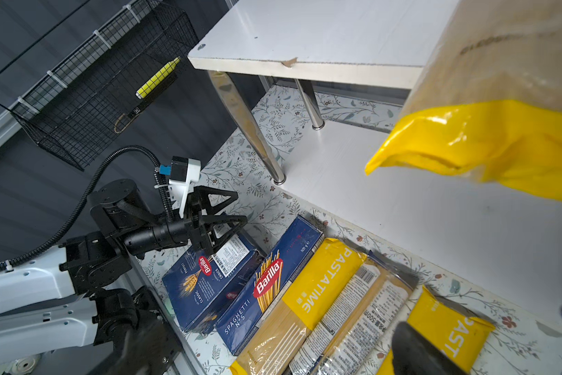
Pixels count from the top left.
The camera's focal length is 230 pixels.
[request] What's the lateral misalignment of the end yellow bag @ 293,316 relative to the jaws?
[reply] 31 millimetres to the right
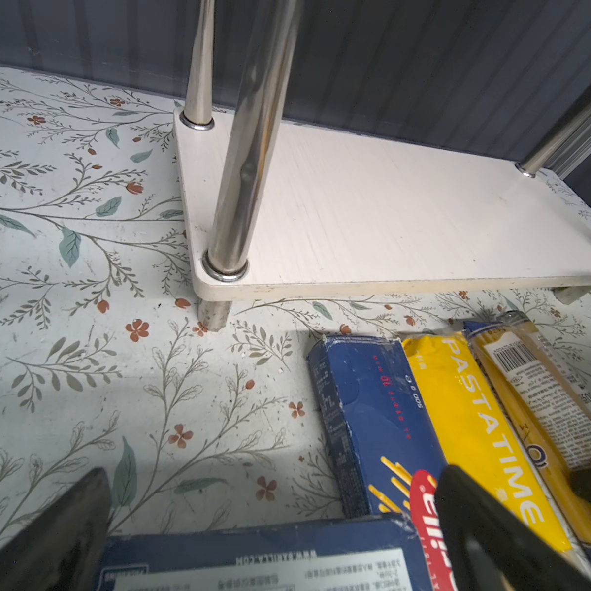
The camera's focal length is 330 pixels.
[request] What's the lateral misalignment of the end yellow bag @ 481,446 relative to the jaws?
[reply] 151 millimetres to the right
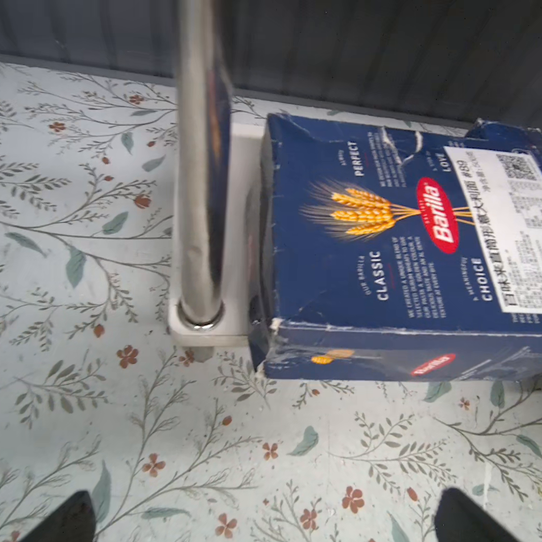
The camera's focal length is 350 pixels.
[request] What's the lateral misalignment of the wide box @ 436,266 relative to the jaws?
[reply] 93 millimetres to the right
